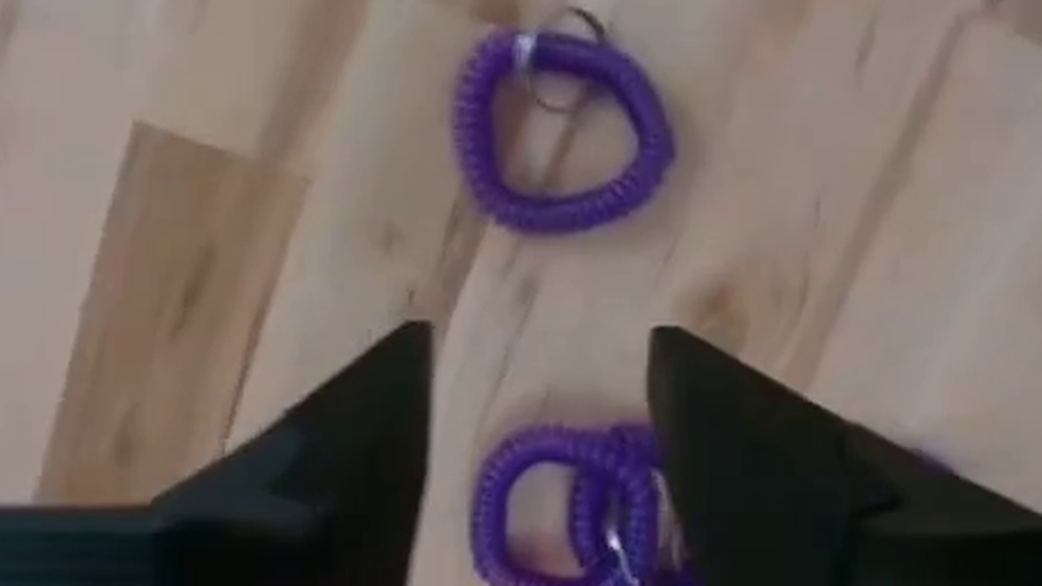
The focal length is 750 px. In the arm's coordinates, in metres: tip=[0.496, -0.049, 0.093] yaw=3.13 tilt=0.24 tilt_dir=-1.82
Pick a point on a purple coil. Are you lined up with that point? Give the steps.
Purple coil: at (577, 212)
Going straight down, the gripper lands at: (512, 277)
Gap right in the picture ≈ 0.015 m
Gap up in the picture ≈ 0.016 m
Picture right, in the arm's axes = (cos(yaw), sin(yaw)) = (cos(3.13), sin(3.13)) = (-1.000, 0.012)
Picture up, in the arm's axes = (-sin(yaw), cos(yaw)) = (-0.012, -1.000)
Move = gap right × picture right + gap up × picture up = 0.015 × (-1.000, 0.012) + 0.016 × (-0.012, -1.000) = (-0.015, -0.016) m
Goal = tip + move = (0.496, -0.049) + (-0.015, -0.016) = (0.481, -0.065) m
Distance to move = √((-0.015)² + (-0.016)²) = 0.022 m
Lined up (within 0.02 m)? 0.022 ≥ 0.02, so no
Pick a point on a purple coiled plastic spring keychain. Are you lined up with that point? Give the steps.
Purple coiled plastic spring keychain: at (611, 458)
Going straight down, the gripper lands at: (512, 277)
Gap right in the picture ≈ 0.025 m
Gap up in the picture ≈ -0.045 m
Picture right, in the arm's axes = (cos(yaw), sin(yaw)) = (cos(3.13), sin(3.13)) = (-1.000, 0.012)
Picture up, in the arm's axes = (-sin(yaw), cos(yaw)) = (-0.012, -1.000)
Move = gap right × picture right + gap up × picture up = 0.025 × (-1.000, 0.012) + (-0.045) × (-0.012, -1.000) = (-0.024, 0.045) m
Goal = tip + move = (0.496, -0.049) + (-0.024, 0.045) = (0.472, -0.004) m
Distance to move = √((-0.024)² + 0.045²) = 0.051 m
Lined up (within 0.02 m)? 0.051 ≥ 0.02, so no
